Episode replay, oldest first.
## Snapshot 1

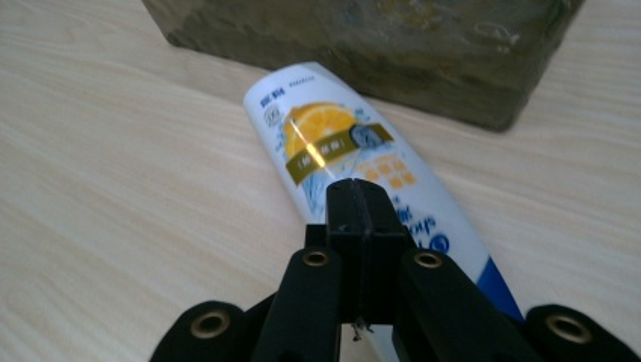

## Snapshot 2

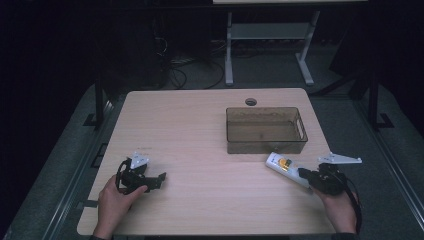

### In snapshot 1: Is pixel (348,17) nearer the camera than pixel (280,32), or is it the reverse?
Pixel (348,17)

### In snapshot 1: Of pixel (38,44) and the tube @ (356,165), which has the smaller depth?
The tube @ (356,165)

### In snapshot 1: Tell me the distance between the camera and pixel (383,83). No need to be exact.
185 mm

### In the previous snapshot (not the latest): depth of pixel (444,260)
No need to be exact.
70 mm

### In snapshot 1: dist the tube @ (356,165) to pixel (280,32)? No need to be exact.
107 mm

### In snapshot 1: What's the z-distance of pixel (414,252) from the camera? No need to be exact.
72 mm

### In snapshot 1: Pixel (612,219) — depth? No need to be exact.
144 mm

